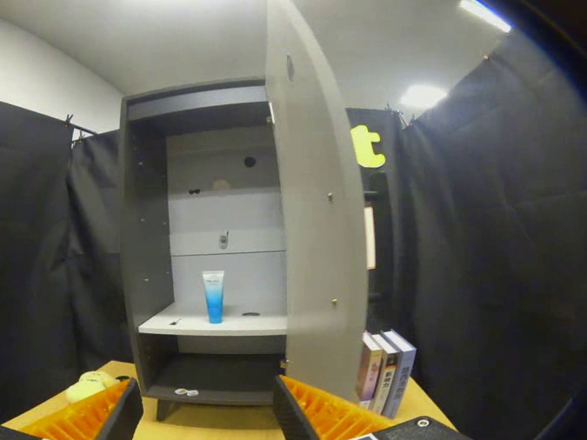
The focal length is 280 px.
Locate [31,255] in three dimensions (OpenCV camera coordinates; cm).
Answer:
(-105.6, 12.6, 79.8)

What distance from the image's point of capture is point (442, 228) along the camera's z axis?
1150 millimetres

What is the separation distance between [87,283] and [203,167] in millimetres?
803

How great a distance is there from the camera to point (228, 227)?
807 mm

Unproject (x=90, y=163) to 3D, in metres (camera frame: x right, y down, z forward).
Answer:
(-0.992, -0.377, 1.168)

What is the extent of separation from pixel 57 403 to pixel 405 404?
1.04 m

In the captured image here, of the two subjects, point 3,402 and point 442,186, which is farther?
point 442,186

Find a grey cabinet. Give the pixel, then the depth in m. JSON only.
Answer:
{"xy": [151, 241], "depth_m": 0.647}

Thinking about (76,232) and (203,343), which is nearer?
(203,343)

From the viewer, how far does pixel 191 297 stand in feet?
2.53

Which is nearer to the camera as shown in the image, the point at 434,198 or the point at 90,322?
the point at 90,322

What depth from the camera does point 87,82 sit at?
164.2cm

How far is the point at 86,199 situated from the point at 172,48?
175.7 cm

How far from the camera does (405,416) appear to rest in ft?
1.76

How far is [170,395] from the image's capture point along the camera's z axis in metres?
0.49

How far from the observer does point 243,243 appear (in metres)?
0.80

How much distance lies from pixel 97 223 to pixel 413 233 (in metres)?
1.47

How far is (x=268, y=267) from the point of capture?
31.62 inches
